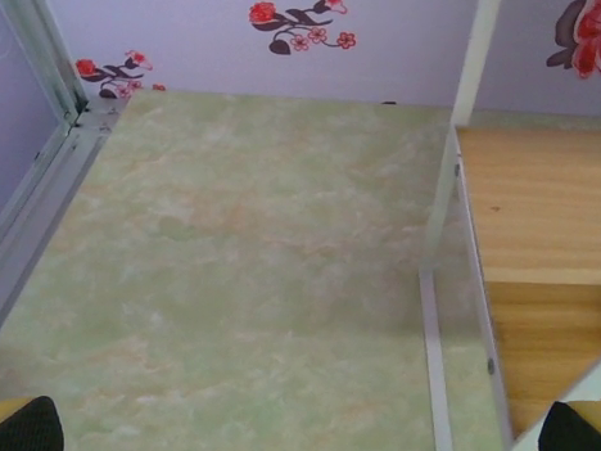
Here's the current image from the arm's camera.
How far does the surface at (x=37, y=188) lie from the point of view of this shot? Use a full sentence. The surface at (x=37, y=188) appears at a camera distance of 22.0 inches.
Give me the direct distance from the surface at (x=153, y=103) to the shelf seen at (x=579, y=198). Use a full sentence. The direct distance between the surface at (x=153, y=103) and the shelf seen at (x=579, y=198) works out to 19.2 inches.
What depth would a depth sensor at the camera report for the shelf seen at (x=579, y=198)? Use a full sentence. The shelf seen at (x=579, y=198) is at a depth of 11.3 inches.
